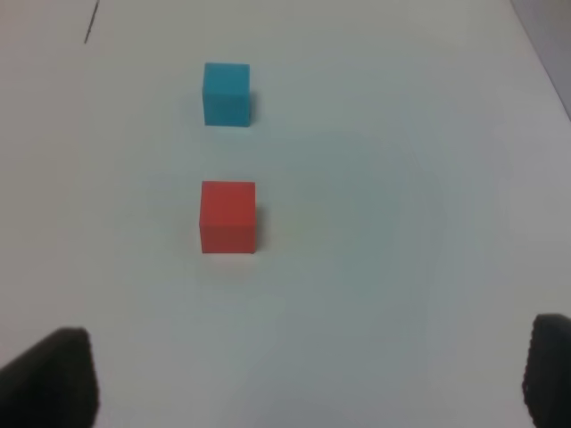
lateral offset of the red block from the gripper fingers, in centimeters? Answer in a sentence.
For the fingers to line up with the red block, the hand should shift 3.7 centimetres to the left.
Give the distance from the end effector fingertips to the plain matte cyan-blue cube. Measure in centimeters. Answer in a sentence.
From the fingertips, the distance to the plain matte cyan-blue cube comes to 38.9 centimetres.
depth from camera for the red block
Measure in centimeters. Answer in a sentence.
The depth of the red block is 39.9 centimetres.
